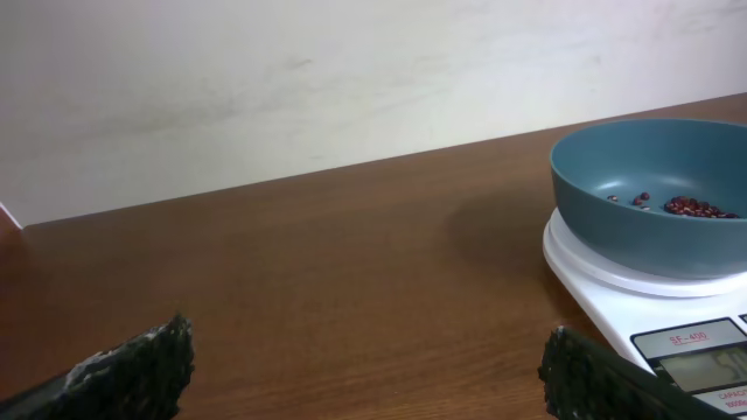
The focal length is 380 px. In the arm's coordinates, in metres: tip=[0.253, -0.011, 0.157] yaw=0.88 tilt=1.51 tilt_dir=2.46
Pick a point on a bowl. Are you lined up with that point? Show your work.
Bowl: at (670, 158)
Spot straight below the gripper: below the image
Offset right in the image ≈ 0.257 m
Offset up in the image ≈ 0.255 m
Image right, in the arm's axes = (cos(yaw), sin(yaw)) = (cos(0.88), sin(0.88)) = (0.637, 0.771)
Image up, in the arm's axes = (-sin(yaw), cos(yaw)) = (-0.771, 0.637)
Move = offset right × image right + offset up × image up = 0.257 × (0.637, 0.771) + 0.255 × (-0.771, 0.637) = (-0.033, 0.361) m
Target = tip + move = (0.253, -0.011) + (-0.033, 0.361) = (0.220, 0.350) m
Distance to move = √((-0.033)² + 0.361²) = 0.363 m
Lined up (within 0.02 m)? 0.363 ≥ 0.02, so no
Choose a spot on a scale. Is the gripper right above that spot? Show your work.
Scale: at (670, 321)
Spot straight below the gripper: below the image
Offset right in the image ≈ 0.179 m
Offset up in the image ≈ 0.118 m
Image right, in the arm's axes = (cos(yaw), sin(yaw)) = (cos(0.88), sin(0.88)) = (0.637, 0.771)
Image up, in the arm's axes = (-sin(yaw), cos(yaw)) = (-0.771, 0.637)
Move = offset right × image right + offset up × image up = 0.179 × (0.637, 0.771) + 0.118 × (-0.771, 0.637) = (0.023, 0.213) m
Target = tip + move = (0.253, -0.011) + (0.023, 0.213) = (0.276, 0.202) m
Distance to move = √(0.023² + 0.213²) = 0.214 m
Lined up (within 0.02 m)? 0.214 ≥ 0.02, so no
